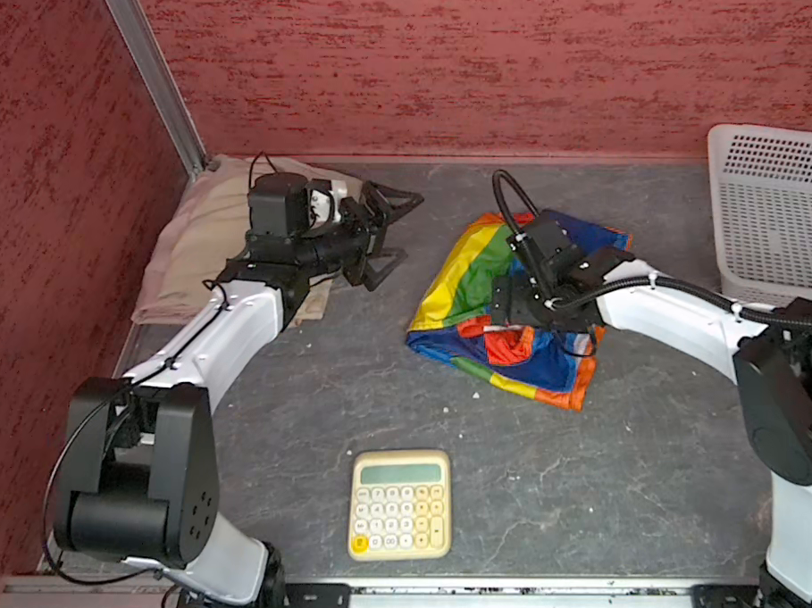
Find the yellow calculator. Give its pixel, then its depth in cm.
(400, 501), 82.2 cm
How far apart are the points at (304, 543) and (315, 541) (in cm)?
1.6
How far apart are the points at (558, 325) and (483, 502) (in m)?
0.250
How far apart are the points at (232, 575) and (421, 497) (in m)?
0.274
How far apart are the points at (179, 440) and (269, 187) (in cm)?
31.4
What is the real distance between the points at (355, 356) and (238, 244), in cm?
26.5
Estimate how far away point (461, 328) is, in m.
0.938
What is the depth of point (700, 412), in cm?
92.9
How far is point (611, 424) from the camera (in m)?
0.915
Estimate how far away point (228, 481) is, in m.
0.858
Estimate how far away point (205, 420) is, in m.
0.473
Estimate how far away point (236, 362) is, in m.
0.566
